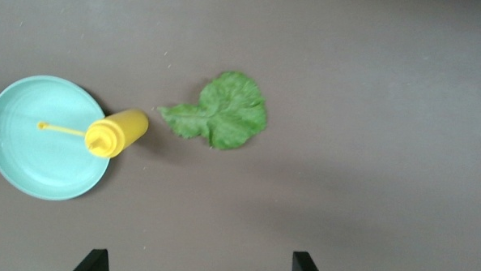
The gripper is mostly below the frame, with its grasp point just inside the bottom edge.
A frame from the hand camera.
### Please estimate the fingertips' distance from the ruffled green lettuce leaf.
Distance is 35.7 cm.

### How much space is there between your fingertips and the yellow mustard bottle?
Around 26.9 cm to the yellow mustard bottle.

